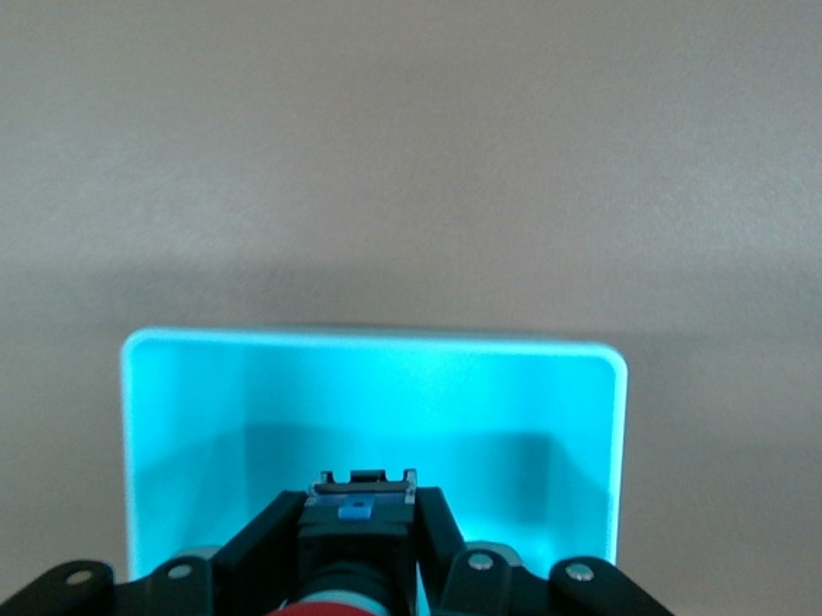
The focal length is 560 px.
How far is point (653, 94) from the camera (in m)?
0.204
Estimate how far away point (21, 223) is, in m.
0.239
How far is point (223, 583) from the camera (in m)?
0.108
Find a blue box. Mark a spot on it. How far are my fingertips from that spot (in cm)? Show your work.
Where the fingertips would meet: at (360, 517), depth ≈ 16.4 cm
Blue box: at (505, 422), depth ≈ 22.0 cm
Ahead = object depth − fingertip depth = 22.0 − 16.4 = 5.6 cm
Right of the fingertips ≈ 5.3 cm
Down from the fingertips ≈ -1.6 cm
Straight-line distance = √(ahead² + right² + down²) = √(5.6² + 5.3² + (-1.6)²) = 7.9 cm
